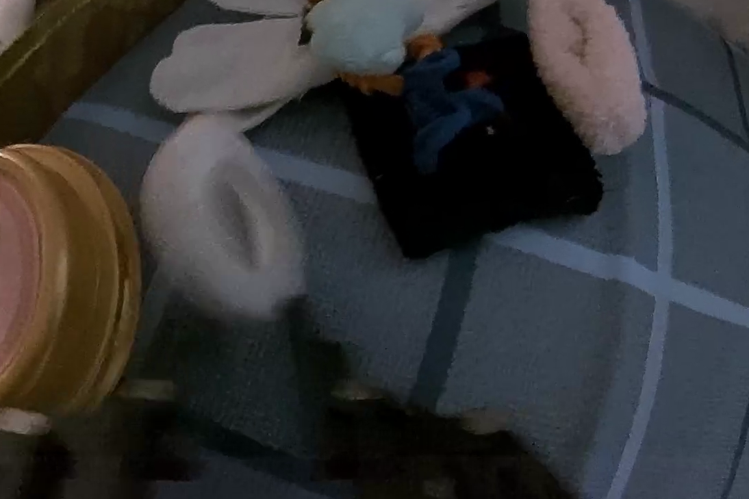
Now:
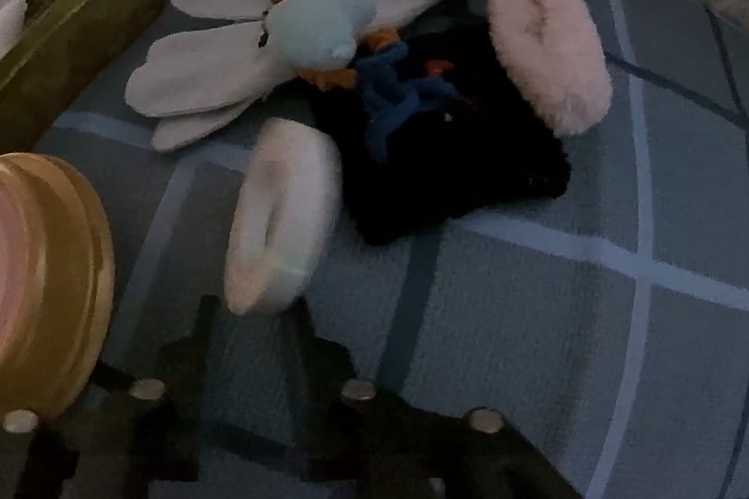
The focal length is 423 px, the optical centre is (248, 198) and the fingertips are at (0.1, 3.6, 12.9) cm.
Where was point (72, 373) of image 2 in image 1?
[92, 391]
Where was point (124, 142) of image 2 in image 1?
[146, 139]
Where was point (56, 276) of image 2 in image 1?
[78, 285]
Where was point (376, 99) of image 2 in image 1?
[424, 108]
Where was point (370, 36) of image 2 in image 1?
[411, 43]
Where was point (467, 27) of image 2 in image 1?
[499, 40]
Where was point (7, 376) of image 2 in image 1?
[20, 394]
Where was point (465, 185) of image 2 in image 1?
[505, 201]
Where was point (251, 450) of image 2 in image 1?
[271, 463]
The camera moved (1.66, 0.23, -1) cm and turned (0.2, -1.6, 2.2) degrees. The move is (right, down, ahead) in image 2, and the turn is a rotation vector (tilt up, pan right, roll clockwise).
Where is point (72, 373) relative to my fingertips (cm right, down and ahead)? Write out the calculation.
Match in image 1: (92, 391)
Lens distortion: too large to triangulate
Depth by eye ≈ 12.0 cm
Right of the camera ≈ -5.7 cm
Down from the camera ≈ 5.6 cm
Offset = (right, down, depth) - fingertips = (-5.7, 5.6, 12.0) - (0.1, 3.6, 12.9) = (-5.8, 2.0, -0.9) cm
Between the fingers? no
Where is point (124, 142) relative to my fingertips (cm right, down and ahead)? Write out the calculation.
Match in image 1: (146, 139)
Lens distortion: small
Without the rotation = (146, 139) rotated by (-0.2, 1.6, -2.2) degrees = (156, 145)
Parallax in x = 156 - 124 = 32 px
Pixels from centre = 156 - 248 = -92 px
Depth = (focal length * move right - pixels from centre * move ahead) / parallax = (423 * 1.66 - (-92) * (-1)) / 32 = (702.18 - 92) / 32 = 610.18 / 32 = 19.1 cm
Right of the camera ≈ -5.8 cm
Down from the camera ≈ -2.6 cm
Offset = (right, down, depth) - fingertips = (-5.8, -2.6, 19.1) - (0.1, 3.6, 12.9) = (-5.9, -6.2, 6.2) cm
Between the fingers? no
